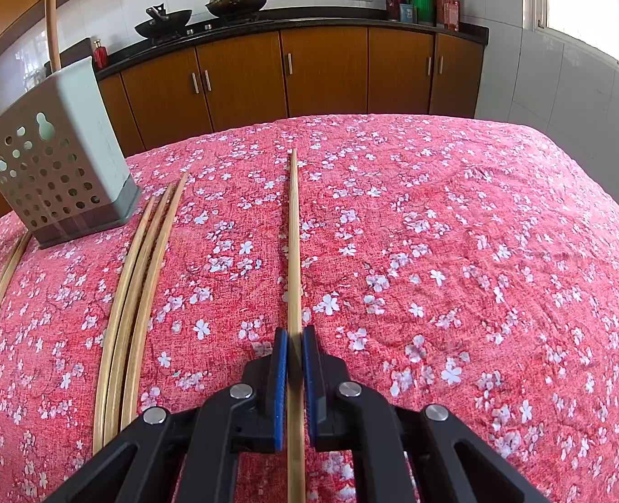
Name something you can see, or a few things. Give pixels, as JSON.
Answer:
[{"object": "wooden handle", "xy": [51, 20]}]

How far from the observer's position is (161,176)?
0.801 ft

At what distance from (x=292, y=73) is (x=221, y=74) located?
1.068ft

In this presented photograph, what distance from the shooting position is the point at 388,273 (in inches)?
5.91

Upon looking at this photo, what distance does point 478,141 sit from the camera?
0.290m

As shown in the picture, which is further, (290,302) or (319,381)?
(290,302)

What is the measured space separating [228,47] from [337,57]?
0.501m

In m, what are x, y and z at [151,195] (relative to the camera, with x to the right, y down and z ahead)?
(-0.142, -0.053, 0.223)

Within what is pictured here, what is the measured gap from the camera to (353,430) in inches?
2.53

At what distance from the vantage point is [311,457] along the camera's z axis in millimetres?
89

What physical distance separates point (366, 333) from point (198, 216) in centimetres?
14.3

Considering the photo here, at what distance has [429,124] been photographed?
0.317 m

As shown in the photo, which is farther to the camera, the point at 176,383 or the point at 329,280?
the point at 329,280

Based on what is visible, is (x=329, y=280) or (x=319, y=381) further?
(x=329, y=280)

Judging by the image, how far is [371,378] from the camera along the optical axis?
0.360 feet

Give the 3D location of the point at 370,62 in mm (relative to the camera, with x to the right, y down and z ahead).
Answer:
(309, -926, 1121)

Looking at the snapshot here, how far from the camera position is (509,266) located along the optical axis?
150 mm

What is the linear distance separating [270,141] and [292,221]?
137 mm
